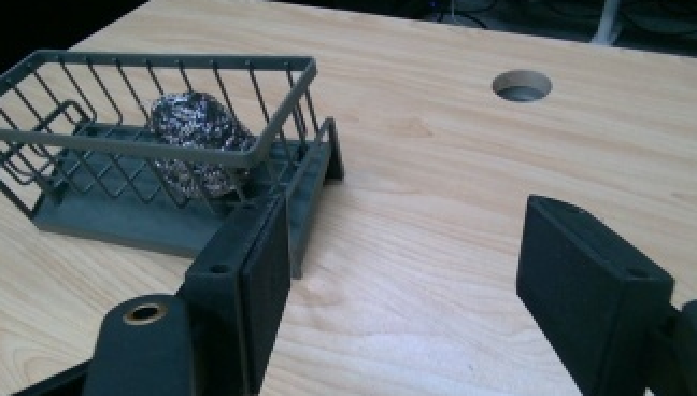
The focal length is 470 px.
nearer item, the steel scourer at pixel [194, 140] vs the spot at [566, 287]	the spot at [566, 287]
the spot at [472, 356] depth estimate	0.25 meters
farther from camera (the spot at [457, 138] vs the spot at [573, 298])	the spot at [457, 138]
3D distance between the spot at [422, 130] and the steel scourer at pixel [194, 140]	0.19 meters
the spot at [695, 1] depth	1.67 meters
